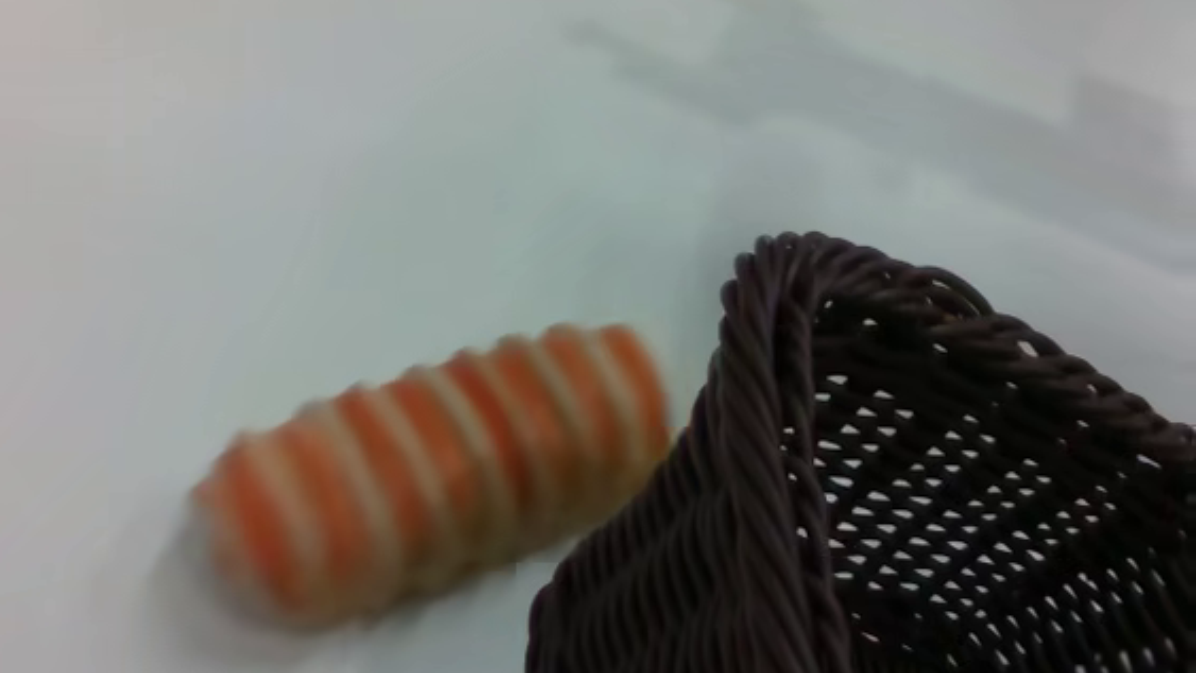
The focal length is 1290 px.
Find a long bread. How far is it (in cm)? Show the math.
Location: (430, 468)
Edge pixels: (208, 554), (665, 402)
Size in pixels = √((665 − 208)² + (554 − 402)²) = 482 px
Real size ≈ 15.4 cm
Depth = focal length × real size / size in pixels = 1290 × 15.4 / 482 = 41.2 cm
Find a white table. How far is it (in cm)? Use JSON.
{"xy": [156, 136], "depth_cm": 50.7}
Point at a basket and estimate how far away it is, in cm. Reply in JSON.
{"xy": [859, 587], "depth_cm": 38.0}
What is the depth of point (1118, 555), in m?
0.351
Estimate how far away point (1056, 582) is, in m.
0.364
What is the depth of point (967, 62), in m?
0.589
